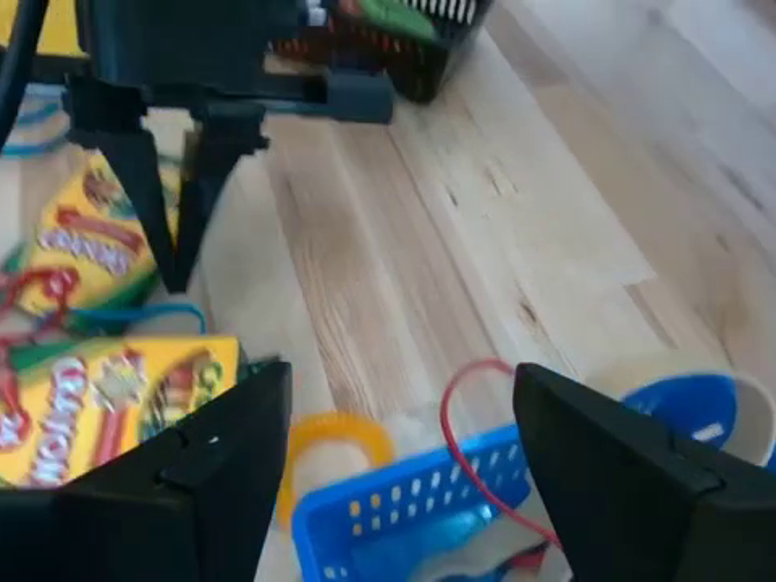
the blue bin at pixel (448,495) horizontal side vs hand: right
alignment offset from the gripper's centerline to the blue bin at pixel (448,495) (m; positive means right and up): (0.024, -0.081)
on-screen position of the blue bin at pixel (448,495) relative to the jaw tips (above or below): below
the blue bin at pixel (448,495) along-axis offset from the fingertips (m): 0.059
